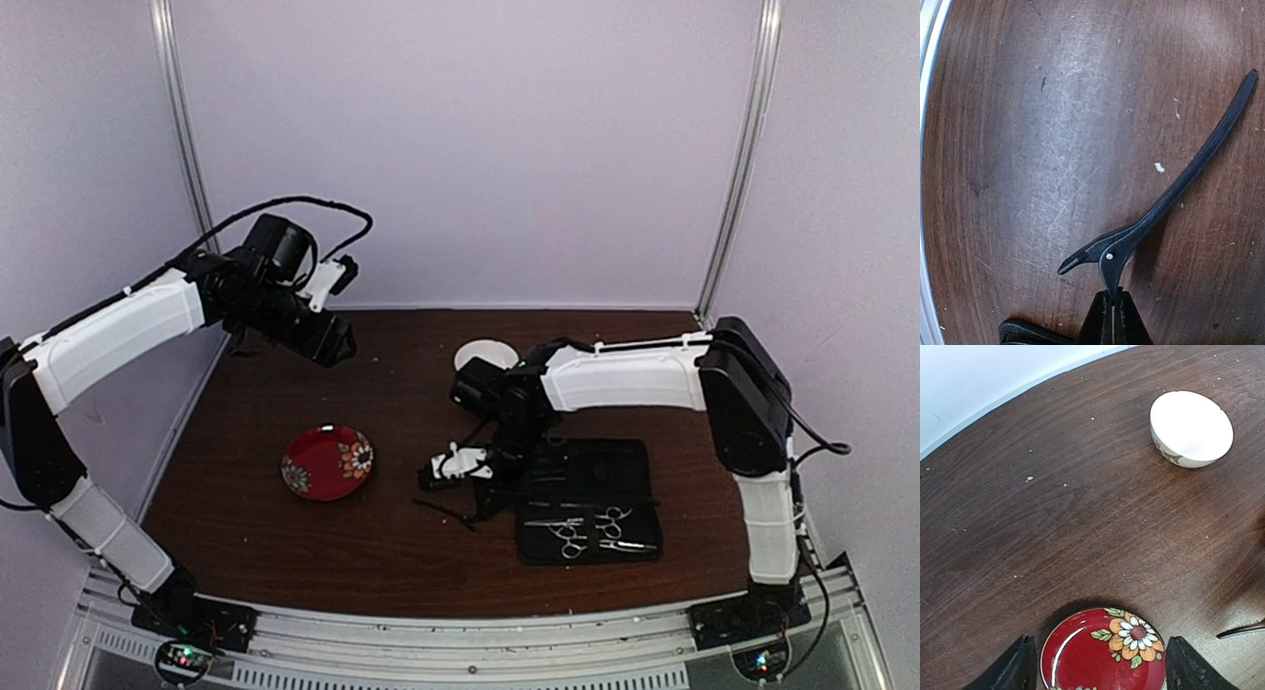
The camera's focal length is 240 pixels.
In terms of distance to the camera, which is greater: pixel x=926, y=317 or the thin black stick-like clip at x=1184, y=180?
Pixel x=926, y=317

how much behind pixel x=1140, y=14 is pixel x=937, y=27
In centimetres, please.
3.5 cm

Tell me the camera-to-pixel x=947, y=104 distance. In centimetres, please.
13.3 cm

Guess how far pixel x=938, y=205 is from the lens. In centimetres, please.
14.2 cm

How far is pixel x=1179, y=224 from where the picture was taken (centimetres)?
10.3 cm

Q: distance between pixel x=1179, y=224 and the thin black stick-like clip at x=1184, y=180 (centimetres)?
2.0 cm

